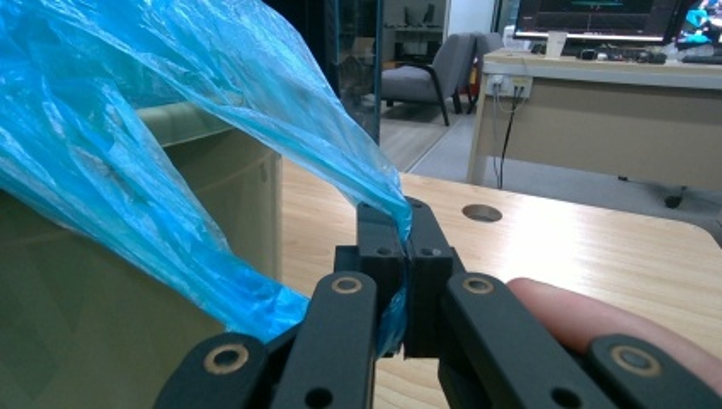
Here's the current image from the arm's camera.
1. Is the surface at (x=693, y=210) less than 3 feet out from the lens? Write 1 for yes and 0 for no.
0
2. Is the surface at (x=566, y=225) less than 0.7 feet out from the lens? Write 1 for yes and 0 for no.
0
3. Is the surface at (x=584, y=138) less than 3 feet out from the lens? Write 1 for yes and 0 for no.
0
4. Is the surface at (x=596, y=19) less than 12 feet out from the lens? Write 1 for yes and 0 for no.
1
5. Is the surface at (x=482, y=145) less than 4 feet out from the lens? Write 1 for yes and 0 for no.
0
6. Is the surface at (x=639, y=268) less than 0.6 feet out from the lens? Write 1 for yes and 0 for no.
0
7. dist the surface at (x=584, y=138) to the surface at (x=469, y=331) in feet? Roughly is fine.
5
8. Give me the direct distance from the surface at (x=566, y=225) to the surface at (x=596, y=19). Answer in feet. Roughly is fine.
5
